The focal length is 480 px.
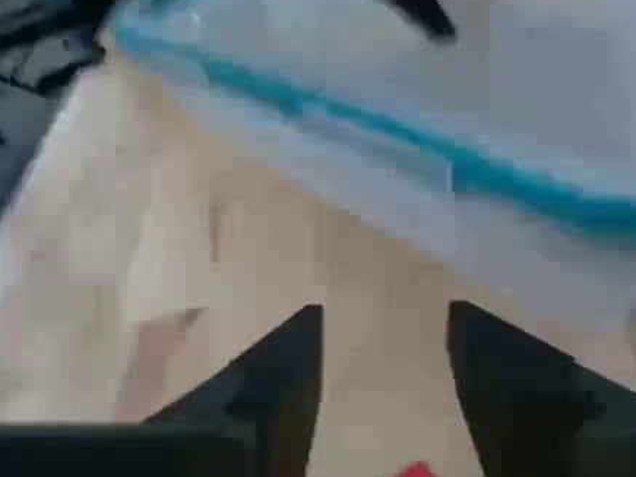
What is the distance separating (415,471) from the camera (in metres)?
0.115

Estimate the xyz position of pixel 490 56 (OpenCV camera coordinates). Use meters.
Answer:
(0.082, -0.086, 0.220)

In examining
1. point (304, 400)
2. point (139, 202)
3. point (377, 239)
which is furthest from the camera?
point (139, 202)

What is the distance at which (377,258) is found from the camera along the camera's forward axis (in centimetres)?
16.3

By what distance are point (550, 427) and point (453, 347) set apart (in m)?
0.041

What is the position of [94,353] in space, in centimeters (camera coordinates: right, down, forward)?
(-8.2, 4.3, 18.0)

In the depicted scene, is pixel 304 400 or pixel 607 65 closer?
pixel 304 400

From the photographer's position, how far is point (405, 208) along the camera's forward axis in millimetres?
177

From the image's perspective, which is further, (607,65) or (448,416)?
(607,65)

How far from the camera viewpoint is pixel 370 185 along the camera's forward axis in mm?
191

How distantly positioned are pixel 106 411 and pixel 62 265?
8.9cm

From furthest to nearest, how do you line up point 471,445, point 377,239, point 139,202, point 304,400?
point 139,202, point 377,239, point 471,445, point 304,400

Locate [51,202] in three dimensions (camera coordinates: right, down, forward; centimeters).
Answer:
(-14.1, -1.9, 26.1)

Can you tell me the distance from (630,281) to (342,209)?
3.95 inches

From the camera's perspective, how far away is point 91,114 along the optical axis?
317 mm

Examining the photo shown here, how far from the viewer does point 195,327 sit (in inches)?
6.74

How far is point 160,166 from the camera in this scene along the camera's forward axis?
0.249 m

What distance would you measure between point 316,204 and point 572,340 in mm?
105

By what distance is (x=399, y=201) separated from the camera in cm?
18.0

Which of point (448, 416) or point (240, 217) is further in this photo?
point (240, 217)

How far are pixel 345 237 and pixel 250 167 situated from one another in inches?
2.80

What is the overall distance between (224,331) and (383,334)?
57mm

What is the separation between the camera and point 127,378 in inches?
6.55
